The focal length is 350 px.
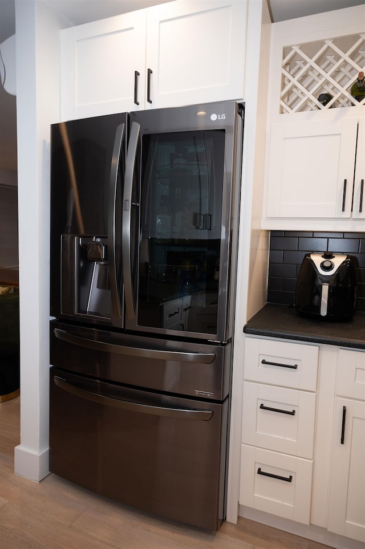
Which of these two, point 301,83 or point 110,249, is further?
point 301,83

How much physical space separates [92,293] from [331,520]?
58.1 inches

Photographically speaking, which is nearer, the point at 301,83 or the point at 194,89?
the point at 194,89

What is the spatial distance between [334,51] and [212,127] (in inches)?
33.0

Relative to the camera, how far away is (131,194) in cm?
155

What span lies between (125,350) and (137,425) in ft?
1.16

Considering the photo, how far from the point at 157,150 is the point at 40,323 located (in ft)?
3.53

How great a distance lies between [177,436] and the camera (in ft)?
5.20

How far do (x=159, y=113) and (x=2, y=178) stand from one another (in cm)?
669

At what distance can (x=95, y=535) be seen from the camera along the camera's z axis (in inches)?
62.9

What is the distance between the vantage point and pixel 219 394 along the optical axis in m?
1.53

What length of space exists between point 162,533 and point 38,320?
1.18 metres

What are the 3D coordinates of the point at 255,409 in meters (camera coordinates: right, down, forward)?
(0.33, 0.61, 1.60)

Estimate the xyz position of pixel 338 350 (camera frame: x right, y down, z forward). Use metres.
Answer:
(0.65, 0.31, 1.46)

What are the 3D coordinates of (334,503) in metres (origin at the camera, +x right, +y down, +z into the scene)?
(0.65, 0.98, 1.51)

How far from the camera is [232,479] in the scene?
65.2 inches

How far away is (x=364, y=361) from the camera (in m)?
1.42

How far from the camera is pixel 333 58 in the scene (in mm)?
1871

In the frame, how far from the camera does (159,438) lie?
1.61 m

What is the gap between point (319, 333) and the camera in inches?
59.8

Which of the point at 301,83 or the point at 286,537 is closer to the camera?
the point at 286,537
